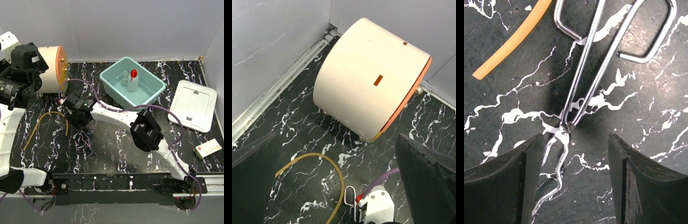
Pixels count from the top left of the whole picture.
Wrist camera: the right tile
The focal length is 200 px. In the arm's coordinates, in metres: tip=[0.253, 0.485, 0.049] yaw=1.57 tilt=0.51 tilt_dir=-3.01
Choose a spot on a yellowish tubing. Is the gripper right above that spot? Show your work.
Yellowish tubing: pixel (510, 45)
Going straight down, the gripper lands at: (577, 123)
Offset right in the picture ≈ -0.047 m
Offset up in the picture ≈ 0.064 m
Picture right, in the arm's axes = (cos(yaw), sin(yaw)) = (cos(1.57), sin(1.57)) = (0.001, 1.000)
Picture up, in the arm's axes = (-sin(yaw), cos(yaw)) = (-1.000, 0.001)
Move = offset right × picture right + offset up × picture up = -0.047 × (0.001, 1.000) + 0.064 × (-1.000, 0.001) = (-0.064, -0.047) m
Target = tip + move = (0.253, 0.485) + (-0.064, -0.047) = (0.189, 0.438) m
Distance to move = √((-0.064)² + (-0.047)²) = 0.079 m
Lined up (within 0.02 m)? 0.079 ≥ 0.02, so no
